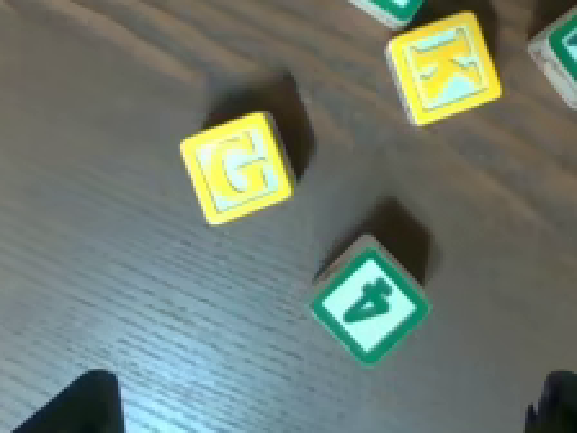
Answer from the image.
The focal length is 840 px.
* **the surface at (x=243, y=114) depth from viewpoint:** 30.4 cm
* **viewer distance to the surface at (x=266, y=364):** 31.5 cm
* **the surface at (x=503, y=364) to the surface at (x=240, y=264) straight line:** 10.2 cm
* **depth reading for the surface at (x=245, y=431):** 31.8 cm
